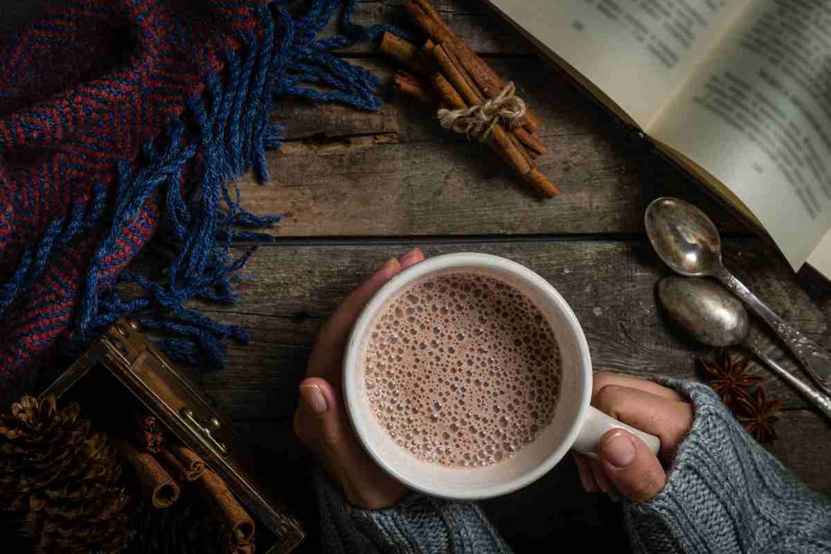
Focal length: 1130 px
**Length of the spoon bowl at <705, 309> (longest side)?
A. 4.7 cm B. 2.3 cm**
A

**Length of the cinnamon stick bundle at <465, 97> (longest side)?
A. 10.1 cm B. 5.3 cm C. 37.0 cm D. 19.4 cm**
A

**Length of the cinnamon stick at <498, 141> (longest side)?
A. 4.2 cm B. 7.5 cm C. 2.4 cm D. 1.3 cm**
B

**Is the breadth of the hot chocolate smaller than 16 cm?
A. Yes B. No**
A

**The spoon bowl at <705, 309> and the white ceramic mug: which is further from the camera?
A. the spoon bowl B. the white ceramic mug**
A

